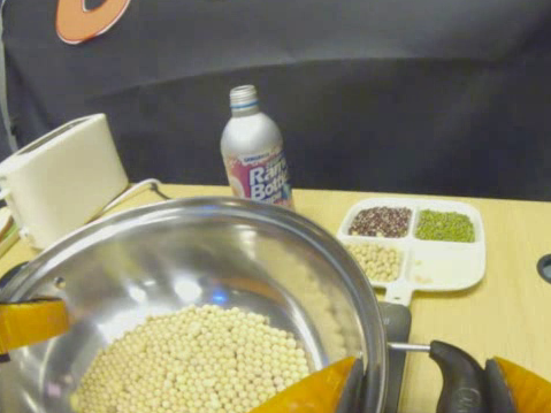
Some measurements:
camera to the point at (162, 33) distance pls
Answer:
62.8 cm
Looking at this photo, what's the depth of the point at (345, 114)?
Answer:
56.8 cm
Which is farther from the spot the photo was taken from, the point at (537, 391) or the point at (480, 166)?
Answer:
the point at (480, 166)
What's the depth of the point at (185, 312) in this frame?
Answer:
26.0 cm
